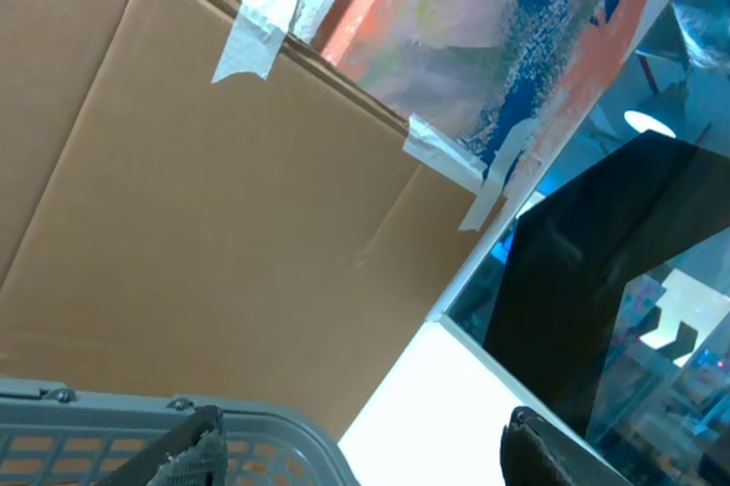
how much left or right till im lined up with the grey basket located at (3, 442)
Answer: left: 267 millimeters
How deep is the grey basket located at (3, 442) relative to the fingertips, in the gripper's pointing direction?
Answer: 187 millimeters
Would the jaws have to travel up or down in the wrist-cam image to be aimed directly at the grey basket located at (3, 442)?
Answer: down
